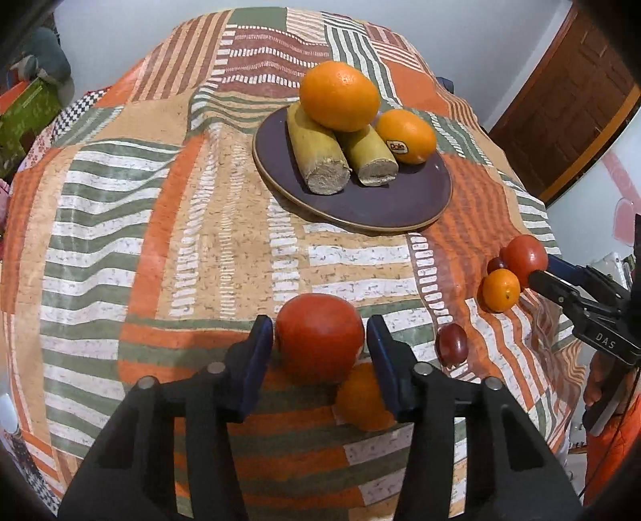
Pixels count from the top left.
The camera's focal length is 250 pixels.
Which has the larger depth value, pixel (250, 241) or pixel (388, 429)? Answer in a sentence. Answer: Pixel (250, 241) is deeper.
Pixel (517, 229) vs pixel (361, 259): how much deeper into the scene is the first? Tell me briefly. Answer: Just about 0.070 meters.
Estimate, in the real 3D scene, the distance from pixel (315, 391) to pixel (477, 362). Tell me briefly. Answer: 0.113 meters or so.
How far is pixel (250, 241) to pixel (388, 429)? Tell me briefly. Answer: Close to 0.140 meters.
